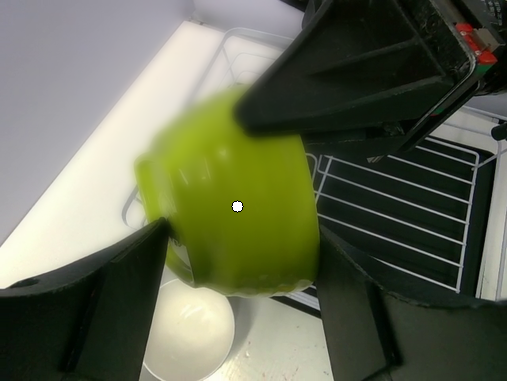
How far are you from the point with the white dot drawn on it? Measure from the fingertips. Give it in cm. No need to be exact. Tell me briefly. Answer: Looks like 4 cm.
